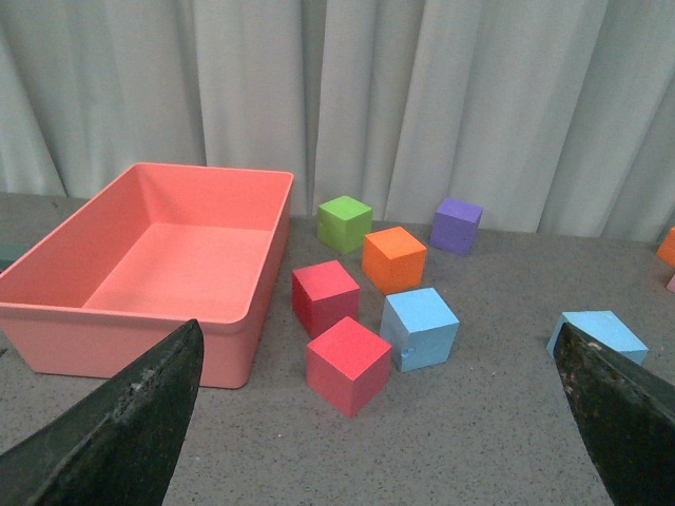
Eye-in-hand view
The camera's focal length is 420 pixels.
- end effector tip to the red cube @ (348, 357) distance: 294 mm
